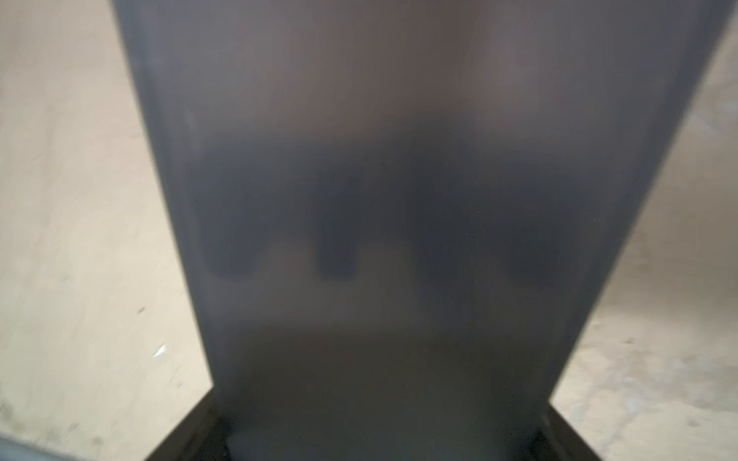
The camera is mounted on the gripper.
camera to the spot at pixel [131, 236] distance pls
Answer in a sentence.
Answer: The spot at pixel [131, 236] sits about 8 in away.
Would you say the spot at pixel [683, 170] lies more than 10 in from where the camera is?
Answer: no
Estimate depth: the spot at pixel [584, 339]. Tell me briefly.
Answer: Roughly 7 in.
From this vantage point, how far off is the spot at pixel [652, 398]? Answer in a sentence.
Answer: The camera is 7 in from the spot at pixel [652, 398].
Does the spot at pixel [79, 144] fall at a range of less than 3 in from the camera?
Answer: no
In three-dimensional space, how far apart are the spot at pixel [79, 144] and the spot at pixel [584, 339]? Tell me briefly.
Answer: approx 12 in
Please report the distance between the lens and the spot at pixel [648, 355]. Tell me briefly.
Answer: Around 7 in.
